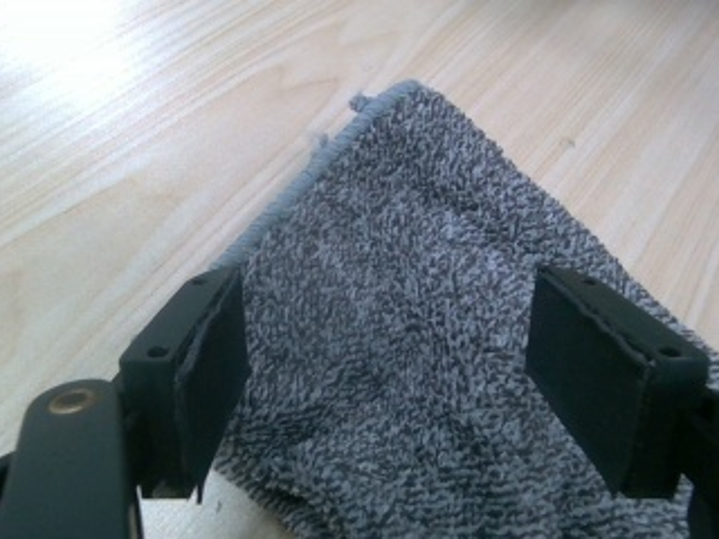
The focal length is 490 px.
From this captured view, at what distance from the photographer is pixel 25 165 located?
16.2cm

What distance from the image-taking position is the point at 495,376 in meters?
0.108

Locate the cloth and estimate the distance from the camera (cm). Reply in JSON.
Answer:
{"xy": [403, 212], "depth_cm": 14.1}

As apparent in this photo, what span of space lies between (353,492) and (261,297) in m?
0.051

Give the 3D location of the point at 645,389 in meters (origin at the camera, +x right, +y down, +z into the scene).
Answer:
(0.038, 0.016, 0.066)

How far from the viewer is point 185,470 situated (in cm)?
6.6

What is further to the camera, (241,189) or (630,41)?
(630,41)

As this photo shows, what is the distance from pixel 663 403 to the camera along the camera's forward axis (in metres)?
0.066

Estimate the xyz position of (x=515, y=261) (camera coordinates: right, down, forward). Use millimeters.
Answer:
(40, -2, 129)

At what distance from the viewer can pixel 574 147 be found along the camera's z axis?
0.194m

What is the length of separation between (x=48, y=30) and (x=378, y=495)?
218mm

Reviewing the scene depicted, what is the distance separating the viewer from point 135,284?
0.481ft

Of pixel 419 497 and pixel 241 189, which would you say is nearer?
pixel 419 497

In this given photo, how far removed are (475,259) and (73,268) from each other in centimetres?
12.1

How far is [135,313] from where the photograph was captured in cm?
14.2

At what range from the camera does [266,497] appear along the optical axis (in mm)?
96

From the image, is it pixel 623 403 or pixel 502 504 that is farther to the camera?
pixel 502 504

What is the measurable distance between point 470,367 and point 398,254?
37mm
